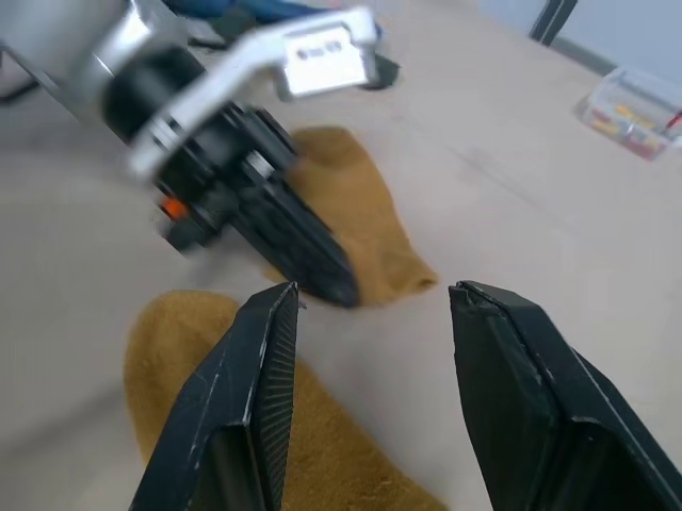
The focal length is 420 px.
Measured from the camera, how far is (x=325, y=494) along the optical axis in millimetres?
150

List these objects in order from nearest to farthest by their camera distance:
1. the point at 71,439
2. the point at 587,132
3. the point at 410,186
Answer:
1. the point at 71,439
2. the point at 410,186
3. the point at 587,132

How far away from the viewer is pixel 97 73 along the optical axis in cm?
17.2

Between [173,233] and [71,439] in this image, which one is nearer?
[71,439]

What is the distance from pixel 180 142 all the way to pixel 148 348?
0.086 meters

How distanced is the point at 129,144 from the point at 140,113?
18 mm

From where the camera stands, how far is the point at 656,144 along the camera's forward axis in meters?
0.417

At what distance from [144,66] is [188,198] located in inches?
2.26

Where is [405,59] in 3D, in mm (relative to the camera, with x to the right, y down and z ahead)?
(75, -206, 435)

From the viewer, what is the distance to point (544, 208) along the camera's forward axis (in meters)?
0.315

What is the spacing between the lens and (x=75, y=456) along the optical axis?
0.144 meters

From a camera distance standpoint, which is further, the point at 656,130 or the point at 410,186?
the point at 656,130

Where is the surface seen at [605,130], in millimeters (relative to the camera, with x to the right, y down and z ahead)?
(284, -131, 431)

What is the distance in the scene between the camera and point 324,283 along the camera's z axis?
0.668ft

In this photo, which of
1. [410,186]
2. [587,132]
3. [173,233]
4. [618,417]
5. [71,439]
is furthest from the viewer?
[587,132]

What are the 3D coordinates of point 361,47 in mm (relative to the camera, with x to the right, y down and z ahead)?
(11, -83, 166)

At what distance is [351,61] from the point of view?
0.166 m

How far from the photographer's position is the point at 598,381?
6.1 cm

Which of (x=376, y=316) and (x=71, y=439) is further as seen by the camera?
(x=376, y=316)

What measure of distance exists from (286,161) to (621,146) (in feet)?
1.310

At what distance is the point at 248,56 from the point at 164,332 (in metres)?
0.118

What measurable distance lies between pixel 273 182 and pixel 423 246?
0.341 feet

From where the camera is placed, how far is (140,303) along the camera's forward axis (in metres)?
0.183
